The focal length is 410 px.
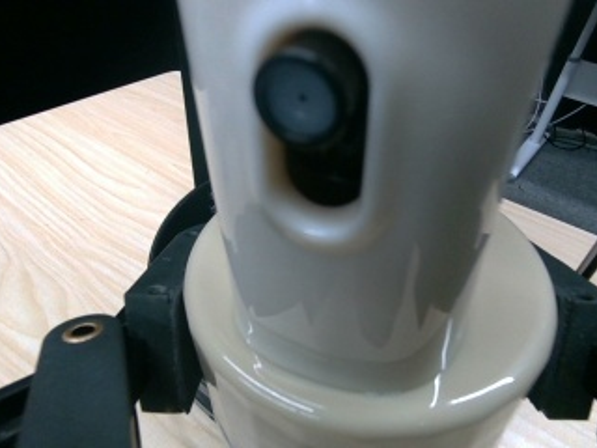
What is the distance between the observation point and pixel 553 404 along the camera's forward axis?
0.241ft

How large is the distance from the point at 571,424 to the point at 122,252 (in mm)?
326

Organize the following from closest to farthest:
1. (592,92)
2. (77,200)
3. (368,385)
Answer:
(368,385) → (77,200) → (592,92)

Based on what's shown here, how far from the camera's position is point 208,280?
75 mm

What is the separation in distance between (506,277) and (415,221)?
0.041 m

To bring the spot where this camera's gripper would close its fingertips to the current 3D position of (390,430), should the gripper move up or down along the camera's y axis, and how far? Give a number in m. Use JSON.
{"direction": "down", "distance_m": 0.021}

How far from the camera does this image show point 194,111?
281mm

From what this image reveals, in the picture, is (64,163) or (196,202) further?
(64,163)

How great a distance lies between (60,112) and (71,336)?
503 mm

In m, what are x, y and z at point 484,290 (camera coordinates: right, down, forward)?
(0.034, 0.012, 0.074)

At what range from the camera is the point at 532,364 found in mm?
63

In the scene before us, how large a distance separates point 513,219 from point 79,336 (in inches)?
15.55

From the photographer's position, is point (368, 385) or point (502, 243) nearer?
point (368, 385)

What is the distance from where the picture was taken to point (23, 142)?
16.89 inches

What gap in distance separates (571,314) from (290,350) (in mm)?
51

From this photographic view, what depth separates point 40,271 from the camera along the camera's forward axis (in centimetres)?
30.0

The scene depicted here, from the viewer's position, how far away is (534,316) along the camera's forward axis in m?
0.069

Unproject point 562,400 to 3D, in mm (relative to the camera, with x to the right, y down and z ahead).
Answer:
(49, 33, 73)

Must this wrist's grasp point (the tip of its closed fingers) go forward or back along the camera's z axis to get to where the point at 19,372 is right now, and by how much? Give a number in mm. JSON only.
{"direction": "forward", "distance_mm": 130}

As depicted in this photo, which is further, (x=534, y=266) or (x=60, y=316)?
(x=60, y=316)

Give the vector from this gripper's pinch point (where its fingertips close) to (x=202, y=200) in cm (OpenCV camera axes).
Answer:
(-8.8, -2.7, 21.2)

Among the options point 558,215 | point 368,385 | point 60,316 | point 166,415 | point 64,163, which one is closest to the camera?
point 368,385

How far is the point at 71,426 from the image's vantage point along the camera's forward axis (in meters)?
0.051

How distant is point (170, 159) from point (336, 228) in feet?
1.325

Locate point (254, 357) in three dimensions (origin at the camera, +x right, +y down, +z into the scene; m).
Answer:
(-0.007, 0.021, 0.064)

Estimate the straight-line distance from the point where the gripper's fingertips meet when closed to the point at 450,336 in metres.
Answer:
0.054

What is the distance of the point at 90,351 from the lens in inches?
2.46
